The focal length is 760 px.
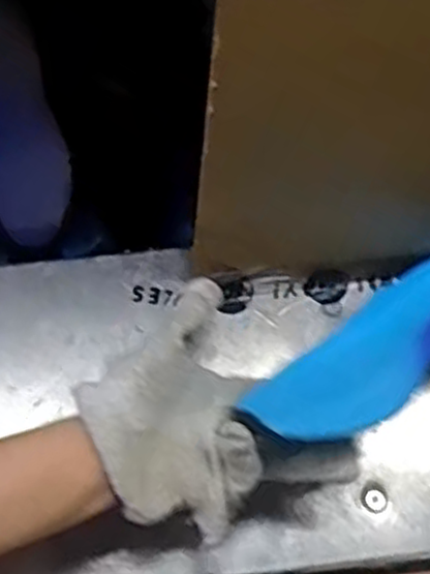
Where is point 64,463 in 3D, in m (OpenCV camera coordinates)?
(-0.084, 0.098, 0.430)

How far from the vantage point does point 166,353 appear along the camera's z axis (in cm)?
48.3

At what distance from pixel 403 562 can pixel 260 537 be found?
9.4 centimetres

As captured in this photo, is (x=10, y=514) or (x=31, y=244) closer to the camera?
(x=10, y=514)

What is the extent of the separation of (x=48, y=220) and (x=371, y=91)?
1.066 feet

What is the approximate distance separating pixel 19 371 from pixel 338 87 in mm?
304

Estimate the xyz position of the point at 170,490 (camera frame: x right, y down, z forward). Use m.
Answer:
(-0.027, 0.117, 0.454)

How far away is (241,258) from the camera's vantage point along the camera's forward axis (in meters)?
0.55

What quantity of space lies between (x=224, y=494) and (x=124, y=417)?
0.237ft

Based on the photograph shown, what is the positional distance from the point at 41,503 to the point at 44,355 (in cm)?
15.4

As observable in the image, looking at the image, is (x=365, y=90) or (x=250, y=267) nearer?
(x=365, y=90)

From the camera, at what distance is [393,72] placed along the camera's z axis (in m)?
0.41

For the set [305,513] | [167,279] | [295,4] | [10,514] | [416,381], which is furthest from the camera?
[167,279]

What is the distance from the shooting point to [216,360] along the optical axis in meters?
0.56

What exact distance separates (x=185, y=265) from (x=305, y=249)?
99mm

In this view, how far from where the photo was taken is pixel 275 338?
575mm

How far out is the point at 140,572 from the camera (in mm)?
510

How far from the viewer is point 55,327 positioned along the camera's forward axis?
1.844ft

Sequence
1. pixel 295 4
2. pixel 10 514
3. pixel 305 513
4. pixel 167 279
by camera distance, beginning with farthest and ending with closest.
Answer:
1. pixel 167 279
2. pixel 305 513
3. pixel 10 514
4. pixel 295 4

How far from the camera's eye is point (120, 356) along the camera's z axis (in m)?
0.56

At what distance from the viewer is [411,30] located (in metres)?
0.38

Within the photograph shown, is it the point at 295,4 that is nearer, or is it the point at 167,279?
the point at 295,4

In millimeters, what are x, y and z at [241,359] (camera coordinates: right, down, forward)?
(18, 52, 566)
